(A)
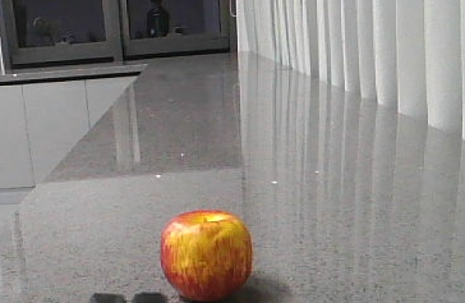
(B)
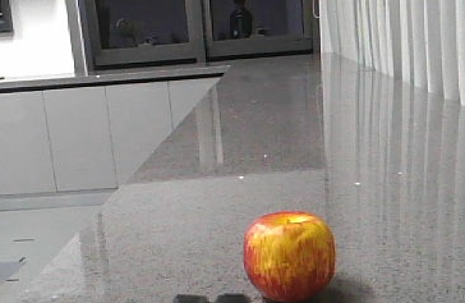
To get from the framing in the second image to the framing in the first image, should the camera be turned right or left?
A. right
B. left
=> A
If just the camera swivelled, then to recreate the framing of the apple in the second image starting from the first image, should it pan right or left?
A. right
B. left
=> B
